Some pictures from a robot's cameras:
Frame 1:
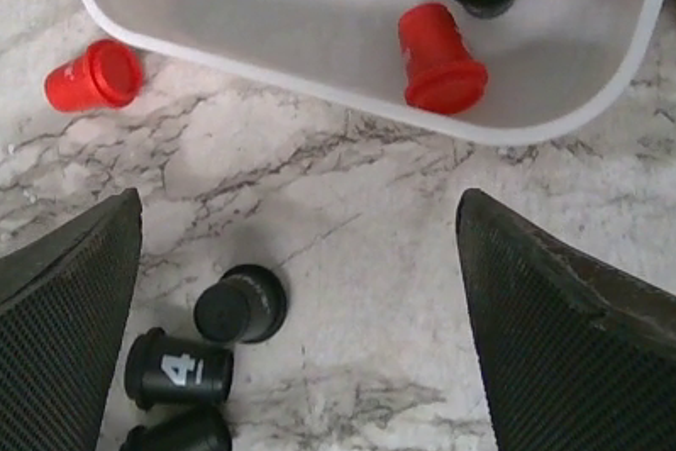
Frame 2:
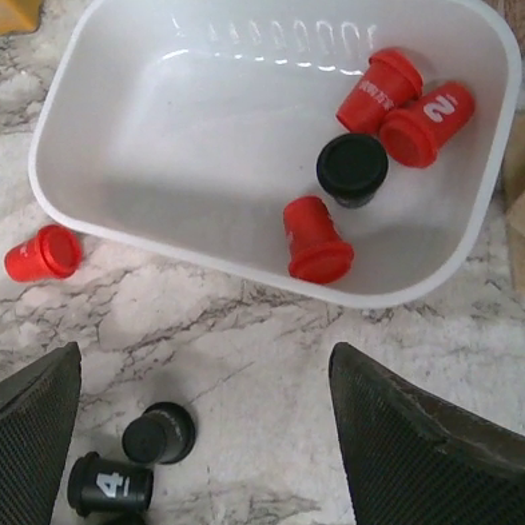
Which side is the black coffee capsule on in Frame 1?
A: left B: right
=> A
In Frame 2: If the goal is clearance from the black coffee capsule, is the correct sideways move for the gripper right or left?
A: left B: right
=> B
